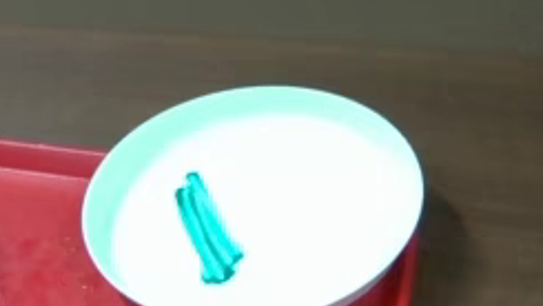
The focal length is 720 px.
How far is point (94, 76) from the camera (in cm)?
61.7
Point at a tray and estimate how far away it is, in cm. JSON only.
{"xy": [29, 291], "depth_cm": 37.6}
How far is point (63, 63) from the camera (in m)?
0.653
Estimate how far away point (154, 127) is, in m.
0.447
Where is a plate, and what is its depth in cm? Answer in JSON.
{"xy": [302, 160], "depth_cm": 43.0}
